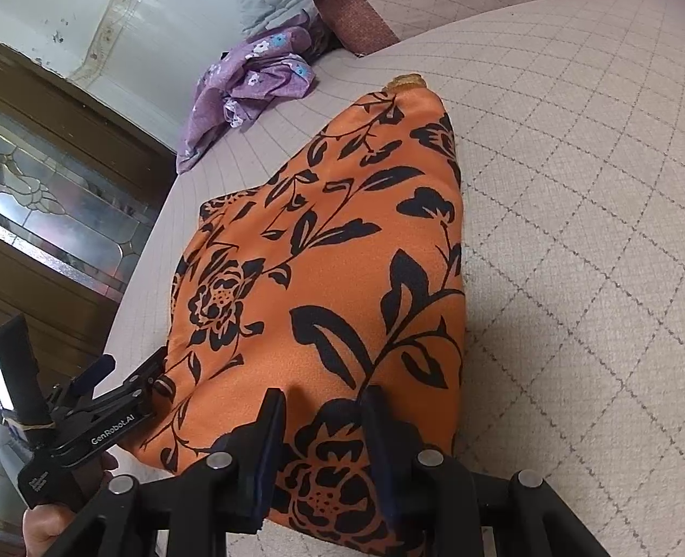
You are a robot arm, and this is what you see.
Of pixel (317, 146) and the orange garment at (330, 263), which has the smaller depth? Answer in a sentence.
Of pixel (317, 146) and the orange garment at (330, 263), nearest the camera position is the orange garment at (330, 263).
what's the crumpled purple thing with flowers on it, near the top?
a bunched-up piece of floral fabric
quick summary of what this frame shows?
An orange fabric item with a black floral print lies on a pale surface with a diamond pattern, with black gripper jaws in front of it and a bunched purple floral cloth further back.
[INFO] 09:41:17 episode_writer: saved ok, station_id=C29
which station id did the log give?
The station id in the log is C29.
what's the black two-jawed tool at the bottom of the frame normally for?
It's a gripper, used for grasping and picking up objects.
